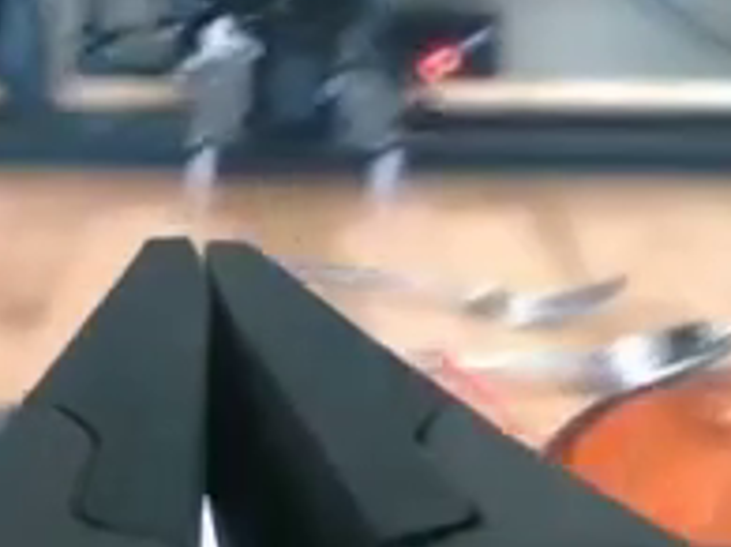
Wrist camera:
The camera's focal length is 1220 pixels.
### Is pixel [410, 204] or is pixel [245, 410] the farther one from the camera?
Pixel [410, 204]

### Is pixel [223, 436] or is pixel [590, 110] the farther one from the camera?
Pixel [590, 110]

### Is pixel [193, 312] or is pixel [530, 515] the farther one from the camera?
Pixel [193, 312]

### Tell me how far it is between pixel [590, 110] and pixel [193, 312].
Around 62.0 cm

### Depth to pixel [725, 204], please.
Around 65.1 cm

